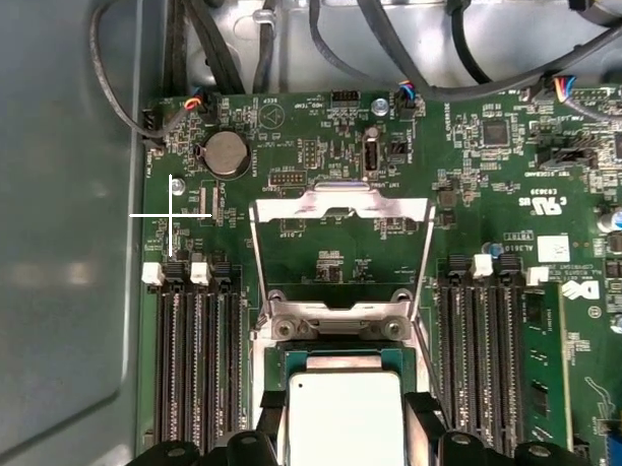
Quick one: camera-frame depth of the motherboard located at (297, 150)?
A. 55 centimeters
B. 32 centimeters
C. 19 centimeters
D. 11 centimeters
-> C. 19 centimeters
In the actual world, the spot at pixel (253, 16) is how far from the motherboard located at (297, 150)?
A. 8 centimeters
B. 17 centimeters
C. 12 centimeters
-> A. 8 centimeters
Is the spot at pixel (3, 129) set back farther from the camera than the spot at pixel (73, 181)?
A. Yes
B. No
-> B. No
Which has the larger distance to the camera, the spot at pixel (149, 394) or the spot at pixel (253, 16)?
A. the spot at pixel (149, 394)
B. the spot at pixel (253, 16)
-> B. the spot at pixel (253, 16)
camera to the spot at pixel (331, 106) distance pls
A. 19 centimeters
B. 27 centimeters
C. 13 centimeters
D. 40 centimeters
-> A. 19 centimeters
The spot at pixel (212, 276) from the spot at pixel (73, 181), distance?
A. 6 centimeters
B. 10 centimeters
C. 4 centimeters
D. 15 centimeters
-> A. 6 centimeters
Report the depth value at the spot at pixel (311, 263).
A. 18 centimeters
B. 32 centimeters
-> A. 18 centimeters
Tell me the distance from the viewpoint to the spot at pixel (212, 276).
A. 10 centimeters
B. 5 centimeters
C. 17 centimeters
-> C. 17 centimeters
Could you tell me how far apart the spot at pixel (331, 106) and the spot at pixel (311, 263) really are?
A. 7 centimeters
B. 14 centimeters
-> A. 7 centimeters
